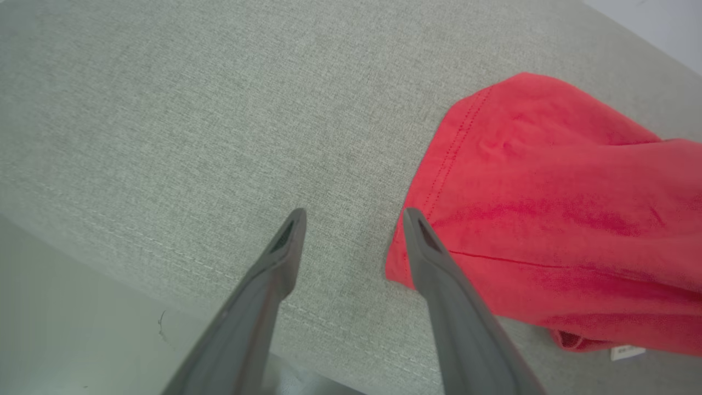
1. In this image, which is closer: the surface at 536,17 or the garment at 548,208?
The garment at 548,208.
2. Taking 70 mm as the threshold, is the surface at 528,219 beyond it from the camera?
Yes.
3. How much distance separates the camera from the surface at 553,157, in mm?
156 mm.
4. Estimate depth: the surface at 349,78. [mm]
177 mm.
